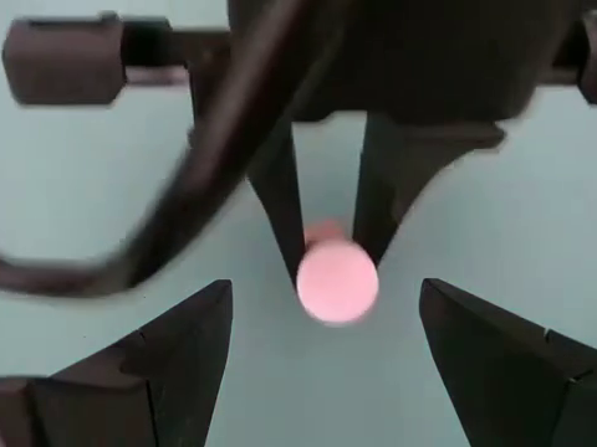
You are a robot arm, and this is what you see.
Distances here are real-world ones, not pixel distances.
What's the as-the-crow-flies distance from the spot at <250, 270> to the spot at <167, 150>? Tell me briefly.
Around 82 mm, point to point.
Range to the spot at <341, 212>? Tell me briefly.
About 201 mm.
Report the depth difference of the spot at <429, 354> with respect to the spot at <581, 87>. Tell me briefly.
Something like 69 mm.
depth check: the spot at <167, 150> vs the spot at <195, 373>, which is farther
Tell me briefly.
The spot at <167, 150> is the farther one.
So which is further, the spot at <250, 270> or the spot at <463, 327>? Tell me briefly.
The spot at <250, 270>, it's more distant.
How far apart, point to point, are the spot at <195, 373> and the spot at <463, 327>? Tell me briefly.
That's roughly 55 mm.
